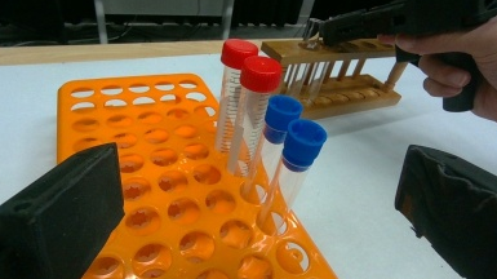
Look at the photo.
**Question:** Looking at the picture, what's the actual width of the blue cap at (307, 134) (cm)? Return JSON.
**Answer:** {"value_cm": 1.4}

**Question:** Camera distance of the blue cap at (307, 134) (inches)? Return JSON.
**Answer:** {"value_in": 4.6}

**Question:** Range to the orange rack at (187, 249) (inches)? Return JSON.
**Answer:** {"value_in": 5.8}

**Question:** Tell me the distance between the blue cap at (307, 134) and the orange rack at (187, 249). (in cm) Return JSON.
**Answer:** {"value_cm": 8.5}

